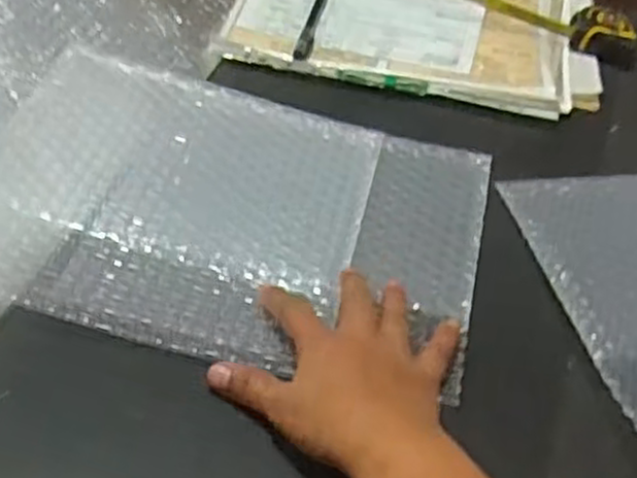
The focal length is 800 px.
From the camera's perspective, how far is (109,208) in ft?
1.716

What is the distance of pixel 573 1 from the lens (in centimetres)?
82.1

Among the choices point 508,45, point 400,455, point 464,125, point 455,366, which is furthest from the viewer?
point 508,45

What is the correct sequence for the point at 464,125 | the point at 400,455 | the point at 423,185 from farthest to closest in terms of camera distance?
the point at 464,125
the point at 423,185
the point at 400,455

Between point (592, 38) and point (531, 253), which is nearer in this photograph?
point (531, 253)

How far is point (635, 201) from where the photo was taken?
59.0cm

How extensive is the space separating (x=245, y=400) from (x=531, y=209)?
0.859 ft

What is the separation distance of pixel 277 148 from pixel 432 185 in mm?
117

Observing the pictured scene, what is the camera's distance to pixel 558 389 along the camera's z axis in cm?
46.3

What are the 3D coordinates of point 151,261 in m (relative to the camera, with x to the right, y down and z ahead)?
(-0.106, 0.014, 0.504)

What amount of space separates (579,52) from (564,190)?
0.218 meters

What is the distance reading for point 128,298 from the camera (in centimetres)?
48.4

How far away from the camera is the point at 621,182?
608 mm

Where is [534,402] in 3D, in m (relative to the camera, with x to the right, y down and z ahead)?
(0.124, 0.094, 0.460)

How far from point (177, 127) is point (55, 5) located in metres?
0.171

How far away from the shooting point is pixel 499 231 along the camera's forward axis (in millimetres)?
560

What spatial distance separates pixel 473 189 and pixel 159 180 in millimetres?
228

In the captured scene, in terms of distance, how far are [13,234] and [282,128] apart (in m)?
0.209

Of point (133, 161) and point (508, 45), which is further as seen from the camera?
point (508, 45)

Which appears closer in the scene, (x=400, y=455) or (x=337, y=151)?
(x=400, y=455)

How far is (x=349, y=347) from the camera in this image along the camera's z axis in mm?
428

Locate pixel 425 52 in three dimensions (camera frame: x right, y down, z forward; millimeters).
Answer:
(96, -169, 718)

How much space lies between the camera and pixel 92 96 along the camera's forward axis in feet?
1.897
